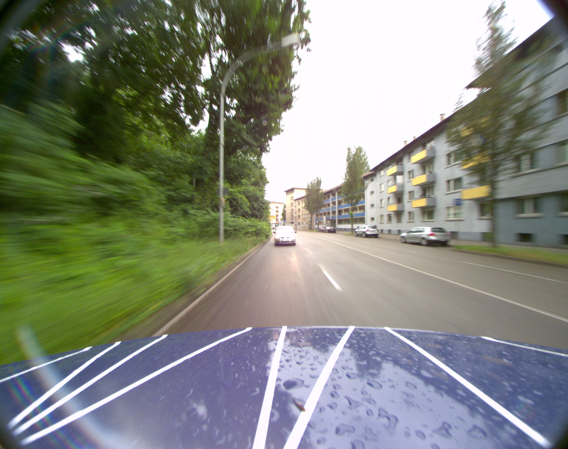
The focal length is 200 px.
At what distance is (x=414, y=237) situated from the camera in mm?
16274

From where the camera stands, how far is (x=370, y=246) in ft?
53.9

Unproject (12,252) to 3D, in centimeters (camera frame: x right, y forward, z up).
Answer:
(-551, 403, -53)

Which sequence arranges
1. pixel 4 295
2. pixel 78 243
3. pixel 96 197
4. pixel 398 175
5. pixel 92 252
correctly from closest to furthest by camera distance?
pixel 4 295
pixel 78 243
pixel 92 252
pixel 96 197
pixel 398 175

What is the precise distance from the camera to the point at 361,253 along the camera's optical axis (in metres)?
12.6

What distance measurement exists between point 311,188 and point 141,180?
2253 inches

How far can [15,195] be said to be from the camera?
397 centimetres

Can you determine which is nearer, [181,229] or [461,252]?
[181,229]

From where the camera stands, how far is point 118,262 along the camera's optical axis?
5056 mm

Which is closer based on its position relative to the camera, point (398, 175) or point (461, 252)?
point (461, 252)

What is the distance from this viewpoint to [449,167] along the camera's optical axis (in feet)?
67.1

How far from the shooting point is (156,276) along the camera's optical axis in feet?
14.0

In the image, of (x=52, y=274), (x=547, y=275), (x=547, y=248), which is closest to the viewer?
(x=52, y=274)

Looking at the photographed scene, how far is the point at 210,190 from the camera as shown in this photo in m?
13.6

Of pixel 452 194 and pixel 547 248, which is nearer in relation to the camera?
pixel 547 248

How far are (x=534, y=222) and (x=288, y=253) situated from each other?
50.3 feet

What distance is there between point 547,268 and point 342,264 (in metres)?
7.75

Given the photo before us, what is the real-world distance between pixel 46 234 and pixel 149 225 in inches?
110

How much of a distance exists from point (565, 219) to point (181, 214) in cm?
2102

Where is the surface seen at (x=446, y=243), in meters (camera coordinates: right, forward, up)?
(11.66, 14.42, -1.22)

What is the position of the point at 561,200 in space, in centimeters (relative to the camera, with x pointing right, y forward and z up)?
(1548, 1116, 146)

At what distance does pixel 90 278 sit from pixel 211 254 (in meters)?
3.55

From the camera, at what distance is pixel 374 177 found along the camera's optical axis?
39511mm
